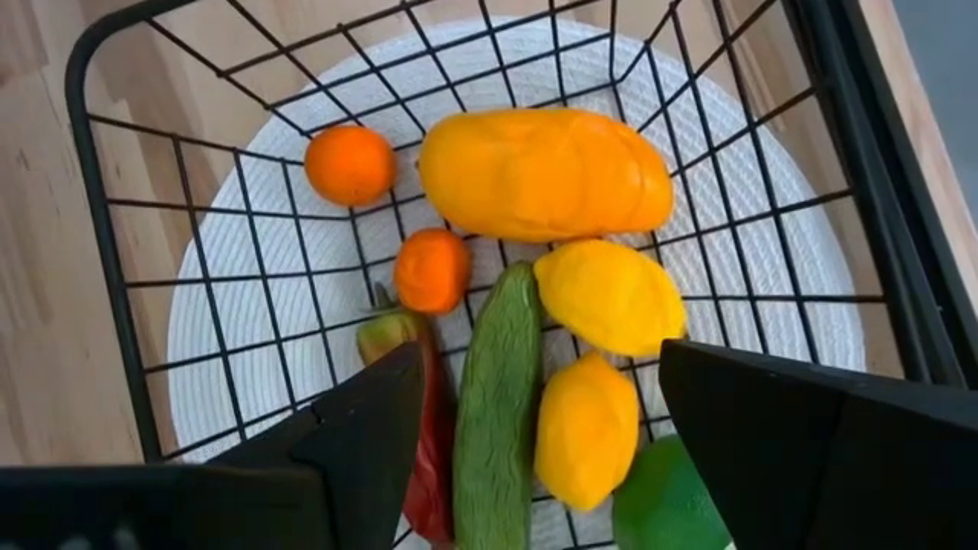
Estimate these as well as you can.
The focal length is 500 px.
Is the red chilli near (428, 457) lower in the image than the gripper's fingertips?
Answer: Yes.
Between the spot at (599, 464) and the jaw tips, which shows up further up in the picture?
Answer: In the picture, the jaw tips appear further up.
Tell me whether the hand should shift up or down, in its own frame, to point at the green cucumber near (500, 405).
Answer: Move down.
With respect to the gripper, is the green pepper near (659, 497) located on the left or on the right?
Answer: I'm going with right.
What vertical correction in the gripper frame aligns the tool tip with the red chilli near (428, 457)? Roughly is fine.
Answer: Move 11 cm down.
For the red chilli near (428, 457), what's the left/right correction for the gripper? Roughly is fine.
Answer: Close to 4 cm left.
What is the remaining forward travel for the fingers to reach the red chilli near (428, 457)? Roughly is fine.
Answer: Still 10 cm.
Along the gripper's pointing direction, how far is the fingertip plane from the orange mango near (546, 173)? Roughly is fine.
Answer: Around 11 cm forward.
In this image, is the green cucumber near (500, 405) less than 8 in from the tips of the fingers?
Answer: yes
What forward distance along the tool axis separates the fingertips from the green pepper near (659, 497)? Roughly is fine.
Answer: Close to 7 cm.
